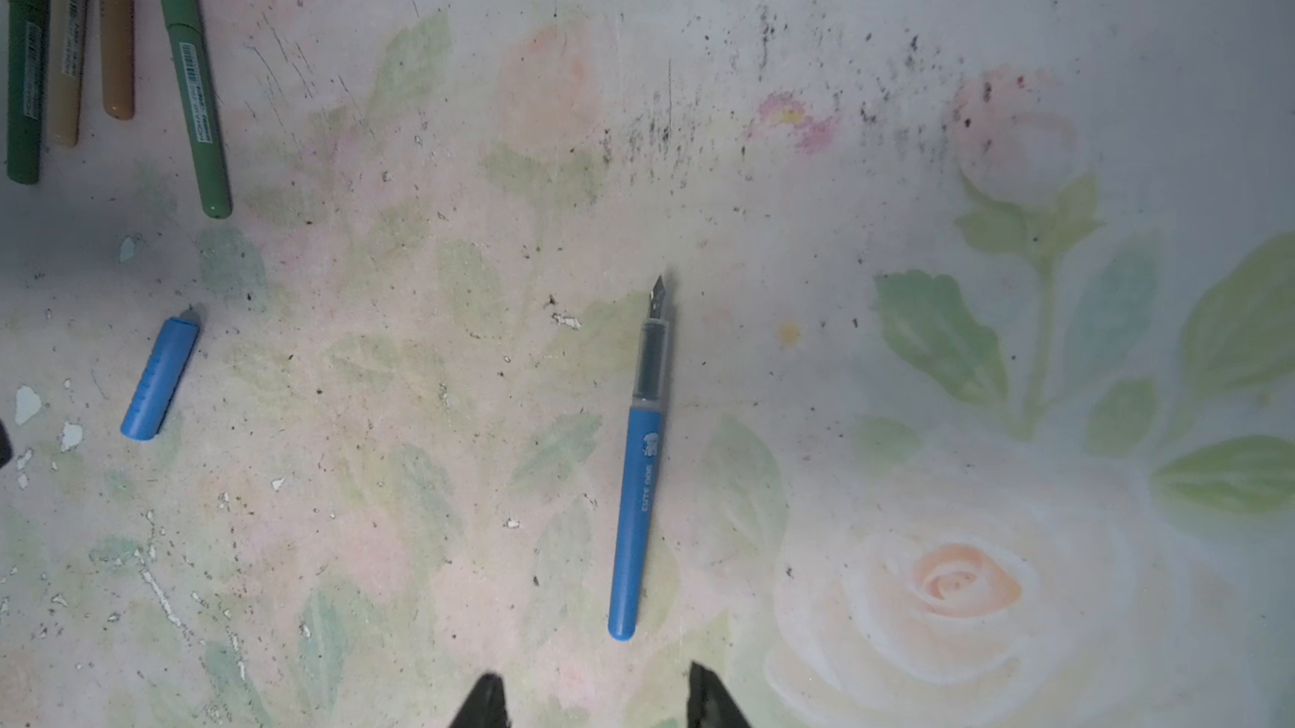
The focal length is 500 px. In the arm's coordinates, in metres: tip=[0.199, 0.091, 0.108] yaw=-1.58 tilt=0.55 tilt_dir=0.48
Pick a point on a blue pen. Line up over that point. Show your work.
Blue pen: at (633, 501)
Spot straight below the gripper: (658, 556)
Offset right in the picture: about -0.008 m
Offset up in the picture: about 0.020 m
Picture right, in the arm's axes = (cos(yaw), sin(yaw)) = (cos(-1.58), sin(-1.58)) = (-0.009, -1.000)
Picture up, in the arm's axes = (-sin(yaw), cos(yaw)) = (1.000, -0.009)
Move = offset right * picture right + offset up * picture up = -0.008 * (-0.009, -1.000) + 0.020 * (1.000, -0.009) = (0.020, 0.008) m
Goal = tip + move = (0.199, 0.091) + (0.020, 0.008) = (0.219, 0.099) m
Distance to move = sqrt(0.020^2 + 0.008^2) = 0.022 m
Lined up before the move (within 0.02 m)? 0.022 >= 0.02, so no
